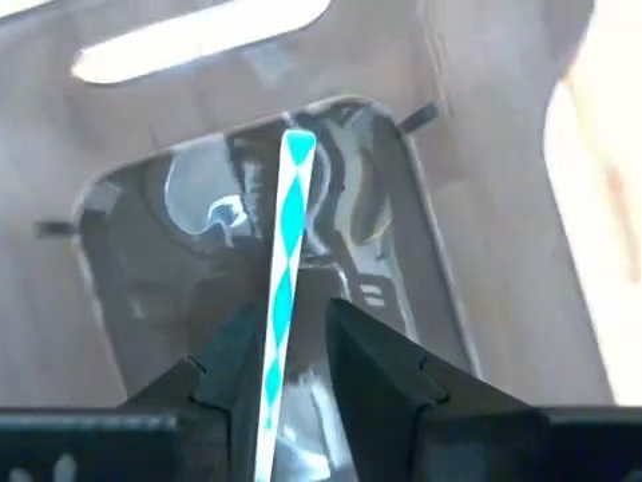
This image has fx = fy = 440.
Prompt: Required end-effector translation to the teal-and-white twisted handle? Round it.
Response: right 0.00 m, up 0.04 m, forward 0.06 m

